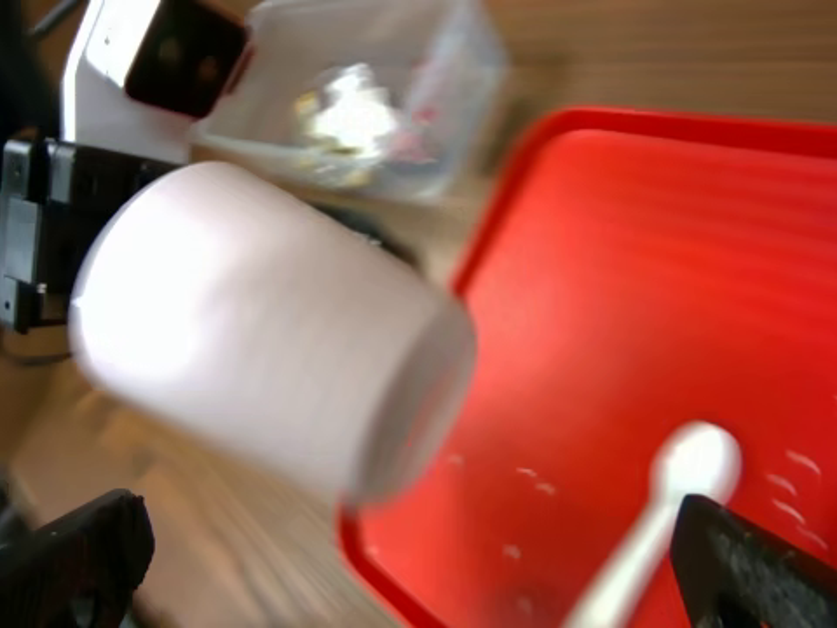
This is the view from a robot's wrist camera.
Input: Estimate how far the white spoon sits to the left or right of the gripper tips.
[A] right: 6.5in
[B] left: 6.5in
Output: A
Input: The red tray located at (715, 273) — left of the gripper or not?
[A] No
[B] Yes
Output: A
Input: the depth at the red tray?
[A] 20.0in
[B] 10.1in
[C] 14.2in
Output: C
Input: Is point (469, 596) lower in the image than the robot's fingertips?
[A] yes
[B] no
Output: A
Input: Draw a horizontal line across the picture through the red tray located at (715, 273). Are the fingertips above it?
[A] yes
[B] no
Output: B
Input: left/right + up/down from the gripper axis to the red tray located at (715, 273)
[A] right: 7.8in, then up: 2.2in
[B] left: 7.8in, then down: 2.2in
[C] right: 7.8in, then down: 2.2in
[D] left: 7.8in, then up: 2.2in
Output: C
